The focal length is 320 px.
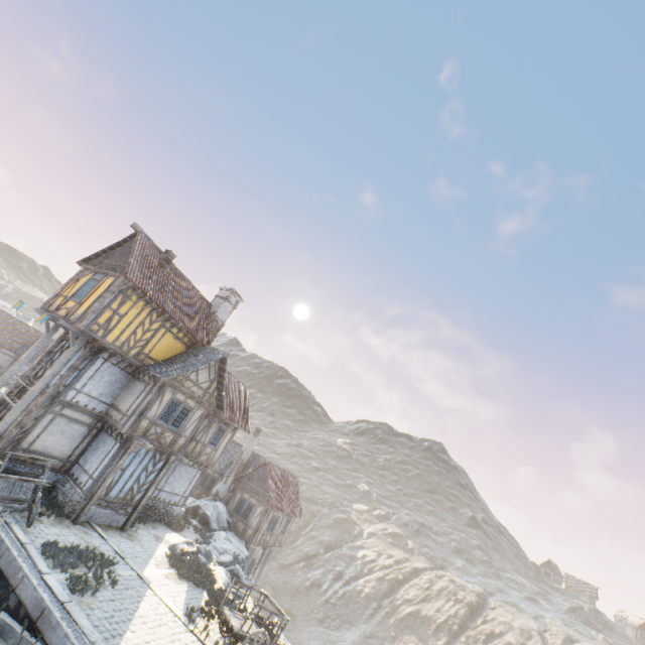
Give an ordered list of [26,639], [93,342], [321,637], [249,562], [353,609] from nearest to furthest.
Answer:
[26,639] → [93,342] → [249,562] → [321,637] → [353,609]

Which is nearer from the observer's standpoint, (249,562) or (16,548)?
(16,548)

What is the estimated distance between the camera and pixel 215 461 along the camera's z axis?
22.3 meters

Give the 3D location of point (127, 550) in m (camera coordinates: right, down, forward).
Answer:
(-8.76, 10.26, 14.49)

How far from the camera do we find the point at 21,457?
13227 mm

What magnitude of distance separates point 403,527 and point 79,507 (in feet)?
236

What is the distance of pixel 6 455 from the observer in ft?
42.1

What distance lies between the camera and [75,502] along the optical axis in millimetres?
14555

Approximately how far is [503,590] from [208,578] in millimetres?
70188

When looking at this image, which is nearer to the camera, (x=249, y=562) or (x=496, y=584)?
(x=249, y=562)

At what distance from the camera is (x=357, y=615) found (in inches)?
1634

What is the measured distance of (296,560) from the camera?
4772 centimetres

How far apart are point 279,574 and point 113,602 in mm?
41788

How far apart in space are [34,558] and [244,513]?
63.4 ft

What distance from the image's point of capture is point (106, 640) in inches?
357

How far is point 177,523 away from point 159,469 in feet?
20.1

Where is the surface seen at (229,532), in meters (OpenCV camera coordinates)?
(-7.25, 16.34, 25.08)

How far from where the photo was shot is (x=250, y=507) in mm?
27609

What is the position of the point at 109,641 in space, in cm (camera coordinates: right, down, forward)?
(-601, 899, 909)

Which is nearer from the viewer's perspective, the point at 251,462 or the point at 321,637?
the point at 251,462

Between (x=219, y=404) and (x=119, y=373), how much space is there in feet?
18.8

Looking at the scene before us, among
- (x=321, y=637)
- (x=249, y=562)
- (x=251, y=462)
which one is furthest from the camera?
(x=321, y=637)

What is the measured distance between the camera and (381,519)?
70625 millimetres
